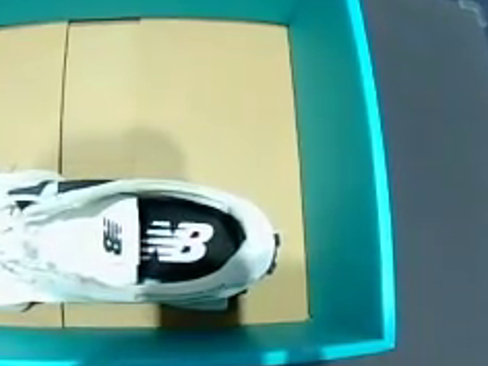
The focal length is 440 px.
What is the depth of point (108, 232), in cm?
26.8
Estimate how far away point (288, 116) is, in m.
0.389
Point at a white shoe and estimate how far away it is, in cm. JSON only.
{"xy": [85, 240], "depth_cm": 26.7}
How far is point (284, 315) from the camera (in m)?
0.374
